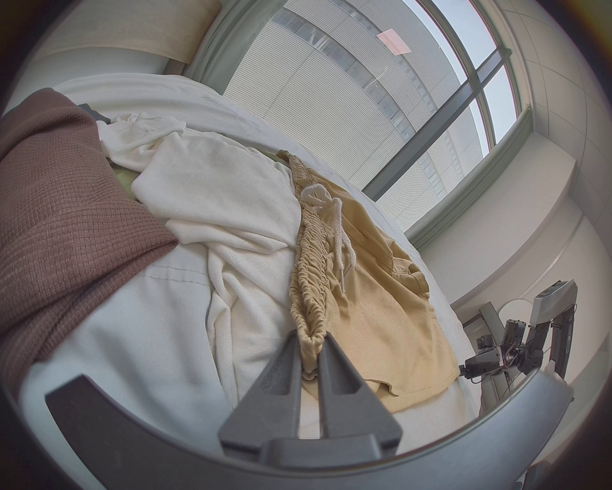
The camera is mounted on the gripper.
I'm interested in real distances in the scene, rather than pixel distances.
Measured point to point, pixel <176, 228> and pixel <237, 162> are eight centimetres apart.
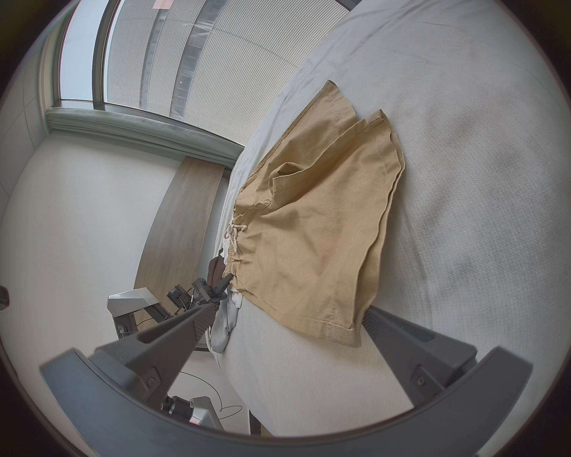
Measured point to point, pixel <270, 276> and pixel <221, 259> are thirty-eight centimetres apart.
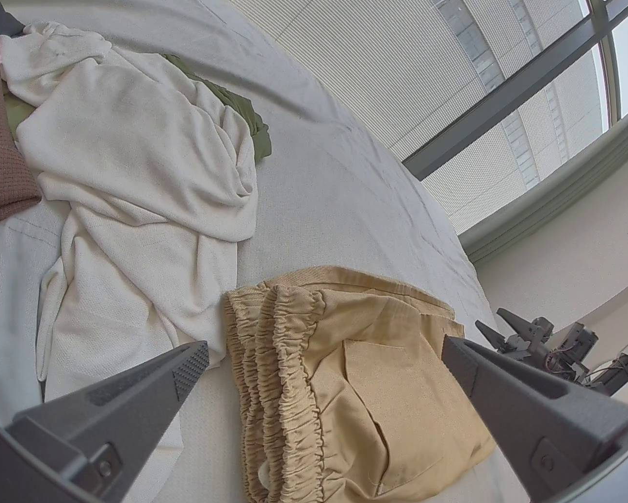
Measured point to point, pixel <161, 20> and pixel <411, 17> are one hundred eight centimetres apart.
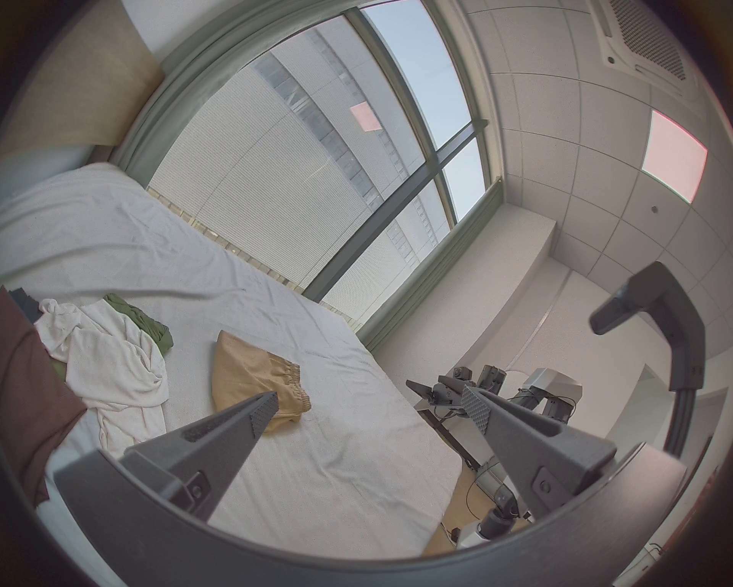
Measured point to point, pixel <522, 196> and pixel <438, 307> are one hundred ninety-four centimetres apart.
